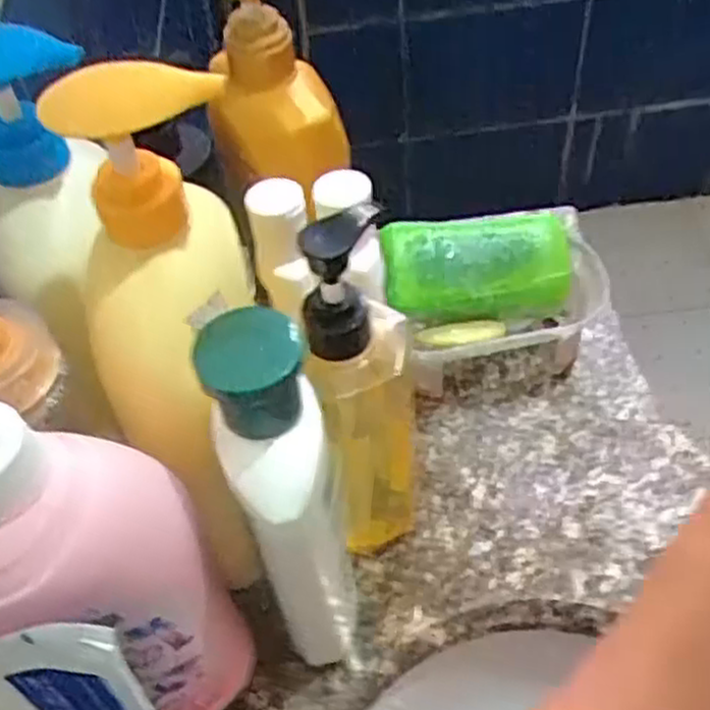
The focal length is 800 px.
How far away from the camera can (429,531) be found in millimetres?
468

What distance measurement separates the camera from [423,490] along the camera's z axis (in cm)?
48.6

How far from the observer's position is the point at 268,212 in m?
0.371

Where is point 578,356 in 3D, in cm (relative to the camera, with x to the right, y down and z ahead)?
(15.0, 0.1, 53.7)

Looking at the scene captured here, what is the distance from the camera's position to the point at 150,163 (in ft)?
1.001

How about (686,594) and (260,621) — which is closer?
(686,594)

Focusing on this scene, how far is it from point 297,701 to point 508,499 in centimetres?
16.6

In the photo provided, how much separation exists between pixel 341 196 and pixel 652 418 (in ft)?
0.851

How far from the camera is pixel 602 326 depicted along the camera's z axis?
546mm

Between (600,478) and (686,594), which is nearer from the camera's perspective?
(686,594)

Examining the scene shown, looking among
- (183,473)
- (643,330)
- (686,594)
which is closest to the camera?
(686,594)

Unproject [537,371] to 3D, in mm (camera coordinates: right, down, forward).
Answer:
(122, 11, 531)

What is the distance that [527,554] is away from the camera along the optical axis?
1.488 ft

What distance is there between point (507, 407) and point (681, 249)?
114.5 cm

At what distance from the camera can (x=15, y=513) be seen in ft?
0.825

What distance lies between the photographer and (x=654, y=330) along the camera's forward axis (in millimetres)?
1510

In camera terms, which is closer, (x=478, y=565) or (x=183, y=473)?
(x=183, y=473)

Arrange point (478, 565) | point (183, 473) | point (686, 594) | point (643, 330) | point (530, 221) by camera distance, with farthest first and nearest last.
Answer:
point (643, 330) > point (530, 221) > point (478, 565) > point (183, 473) > point (686, 594)

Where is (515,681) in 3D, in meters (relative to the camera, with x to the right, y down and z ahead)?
(0.097, 0.198, 0.481)

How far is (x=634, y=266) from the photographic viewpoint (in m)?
1.514

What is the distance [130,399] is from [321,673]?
18.9 cm

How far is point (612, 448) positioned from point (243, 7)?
0.328 metres

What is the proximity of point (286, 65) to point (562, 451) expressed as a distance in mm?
278
